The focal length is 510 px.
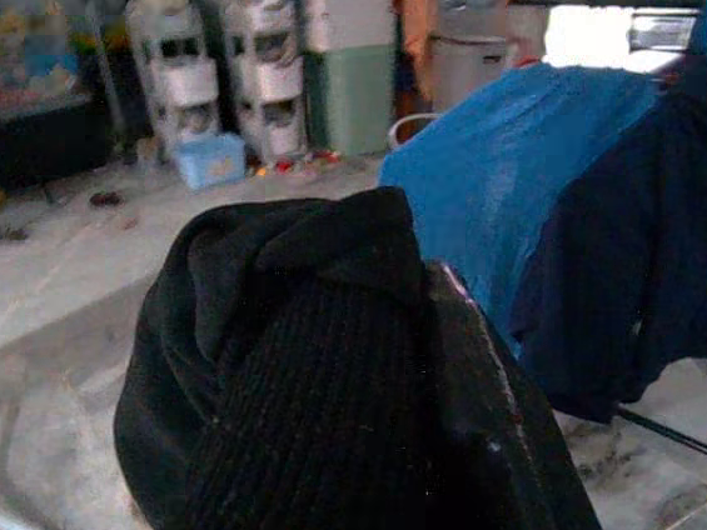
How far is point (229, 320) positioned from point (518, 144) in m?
0.587

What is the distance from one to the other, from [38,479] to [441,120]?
1009mm

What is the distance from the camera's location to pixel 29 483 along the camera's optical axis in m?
0.981

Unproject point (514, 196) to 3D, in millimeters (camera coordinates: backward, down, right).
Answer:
(-606, -80, 190)

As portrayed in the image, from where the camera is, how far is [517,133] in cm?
59.6

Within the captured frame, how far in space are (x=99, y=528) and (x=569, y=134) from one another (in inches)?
38.79

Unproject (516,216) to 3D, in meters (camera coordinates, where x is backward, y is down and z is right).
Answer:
(-0.607, -0.057, 0.192)

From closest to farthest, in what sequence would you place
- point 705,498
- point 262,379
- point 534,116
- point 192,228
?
1. point 262,379
2. point 192,228
3. point 534,116
4. point 705,498

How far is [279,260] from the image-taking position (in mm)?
70

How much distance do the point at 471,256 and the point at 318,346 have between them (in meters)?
0.599

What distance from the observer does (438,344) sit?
6.8 cm

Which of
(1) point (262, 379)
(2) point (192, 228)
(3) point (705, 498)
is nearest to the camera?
(1) point (262, 379)

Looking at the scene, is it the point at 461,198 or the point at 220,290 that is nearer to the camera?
the point at 220,290

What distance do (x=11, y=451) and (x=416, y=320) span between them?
4.150 ft

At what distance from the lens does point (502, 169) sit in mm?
598

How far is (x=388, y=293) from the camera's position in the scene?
69mm

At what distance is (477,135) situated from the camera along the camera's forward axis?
1.988ft

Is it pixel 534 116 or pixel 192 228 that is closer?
pixel 192 228

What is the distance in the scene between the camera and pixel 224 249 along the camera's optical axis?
7.4 cm

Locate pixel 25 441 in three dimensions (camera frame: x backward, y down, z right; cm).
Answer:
(-106.3, 37.4, -69.3)

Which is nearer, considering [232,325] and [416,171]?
[232,325]

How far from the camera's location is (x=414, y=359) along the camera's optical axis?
0.065 meters

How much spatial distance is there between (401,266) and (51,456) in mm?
1210
